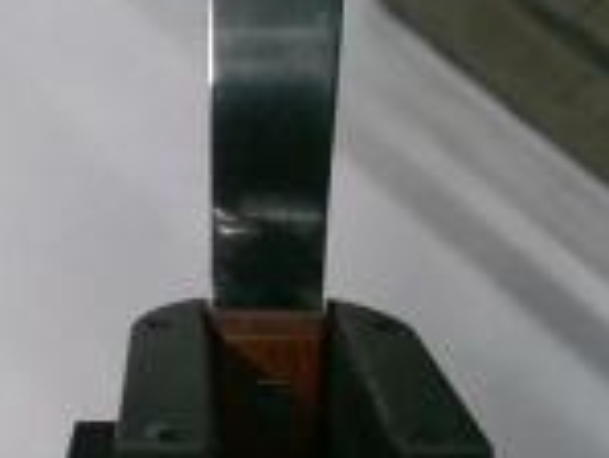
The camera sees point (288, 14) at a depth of 9.1 centimetres.
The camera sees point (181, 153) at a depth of 19.1 centimetres.
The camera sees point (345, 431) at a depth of 8.6 centimetres.
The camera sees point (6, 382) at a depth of 16.9 centimetres.
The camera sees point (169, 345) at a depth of 8.7 centimetres.
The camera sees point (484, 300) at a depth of 17.6 centimetres.
